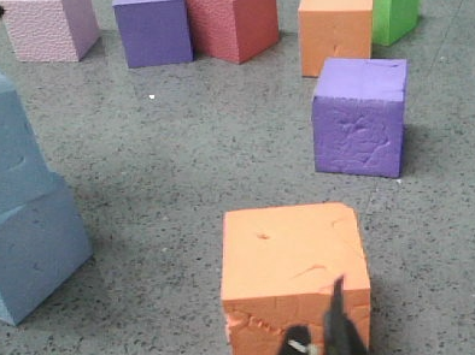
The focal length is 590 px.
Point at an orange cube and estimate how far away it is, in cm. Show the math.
Position in the image: (286, 253)
Endpoints: (222, 301), (368, 278)
Size in the image = √((368 − 222)² + (301 − 278)²) = 148 px
True size ≈ 6.2 cm
Distance from the camera = focal length × true size / size in the image = 590 × 6.2 / 148 = 24.7 cm
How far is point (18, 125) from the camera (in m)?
0.282
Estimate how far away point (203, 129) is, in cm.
46.7
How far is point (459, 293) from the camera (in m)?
0.324
